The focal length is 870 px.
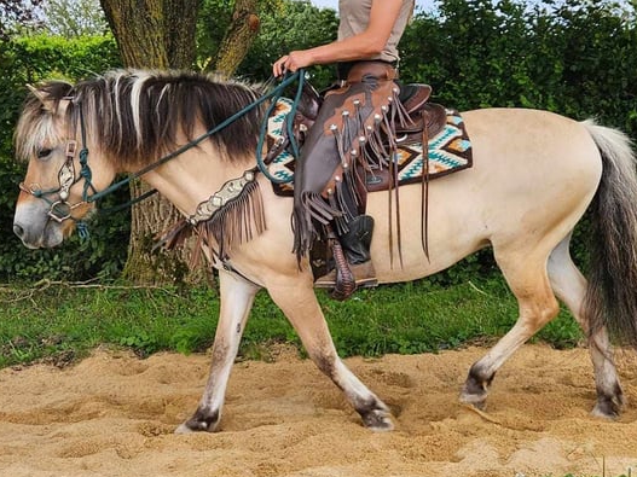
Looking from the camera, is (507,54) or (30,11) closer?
(507,54)

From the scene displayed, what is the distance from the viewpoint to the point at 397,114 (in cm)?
417

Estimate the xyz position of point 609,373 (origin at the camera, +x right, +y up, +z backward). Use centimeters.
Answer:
(152, -71, -448)

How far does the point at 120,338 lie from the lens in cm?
632

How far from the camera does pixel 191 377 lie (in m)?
5.59

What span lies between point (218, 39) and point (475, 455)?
6.69 meters

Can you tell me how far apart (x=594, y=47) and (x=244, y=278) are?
4448 millimetres

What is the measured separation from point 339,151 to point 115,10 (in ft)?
12.8

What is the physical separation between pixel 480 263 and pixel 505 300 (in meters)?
0.91

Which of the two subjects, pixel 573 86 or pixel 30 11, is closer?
pixel 573 86

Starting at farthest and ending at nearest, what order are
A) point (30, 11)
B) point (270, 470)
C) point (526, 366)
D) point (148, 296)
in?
point (30, 11), point (148, 296), point (526, 366), point (270, 470)

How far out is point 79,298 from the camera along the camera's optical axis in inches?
297

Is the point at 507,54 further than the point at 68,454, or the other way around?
the point at 507,54

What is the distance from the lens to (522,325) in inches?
173

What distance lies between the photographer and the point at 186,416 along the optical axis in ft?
15.7

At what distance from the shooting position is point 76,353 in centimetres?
617

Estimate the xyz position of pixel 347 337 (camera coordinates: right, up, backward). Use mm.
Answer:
(205, -697, -6098)

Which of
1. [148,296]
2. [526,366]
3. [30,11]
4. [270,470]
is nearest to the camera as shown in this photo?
[270,470]

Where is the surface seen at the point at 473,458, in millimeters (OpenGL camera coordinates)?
(657, -933, -3662)

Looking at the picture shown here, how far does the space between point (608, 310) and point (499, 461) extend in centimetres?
123

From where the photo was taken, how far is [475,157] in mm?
4255

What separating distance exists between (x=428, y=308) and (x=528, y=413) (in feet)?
7.63

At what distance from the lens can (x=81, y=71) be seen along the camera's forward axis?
926 centimetres
